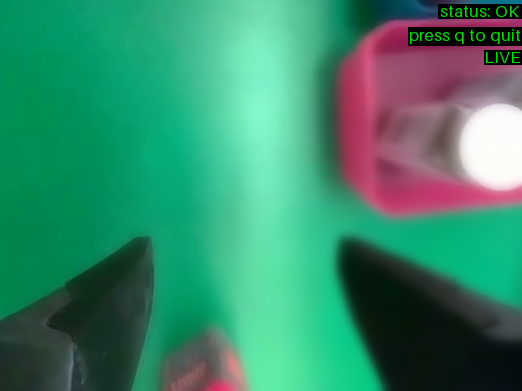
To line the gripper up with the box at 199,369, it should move 2.4 cm to the left and 18.6 cm down.
